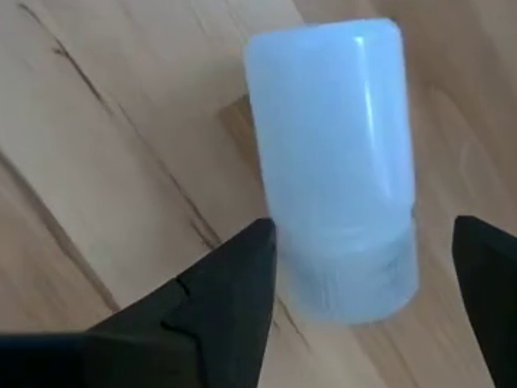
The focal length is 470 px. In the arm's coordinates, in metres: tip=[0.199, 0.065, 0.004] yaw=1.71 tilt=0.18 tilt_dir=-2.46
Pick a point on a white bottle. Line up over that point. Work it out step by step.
White bottle: pixel (333, 163)
Spot straight below the gripper: (373, 234)
Error right in the image ≈ -0.008 m
Error up in the image ≈ 0.020 m
Image right, in the arm's axes = (cos(yaw), sin(yaw)) = (cos(1.71), sin(1.71)) = (-0.139, 0.990)
Image up, in the arm's axes = (-sin(yaw), cos(yaw)) = (-0.990, -0.139)
Move = error right × image right + error up × image up = -0.008 × (-0.139, 0.990) + 0.020 × (-0.990, -0.139) = (-0.019, -0.011) m
Goal = tip + move = (0.199, 0.065) + (-0.019, -0.011) = (0.180, 0.054) m
Distance to move = √((-0.019)² + (-0.011)²) = 0.022 m
Already lined up (within 0.02 m)? 0.022 ≥ 0.02, so no
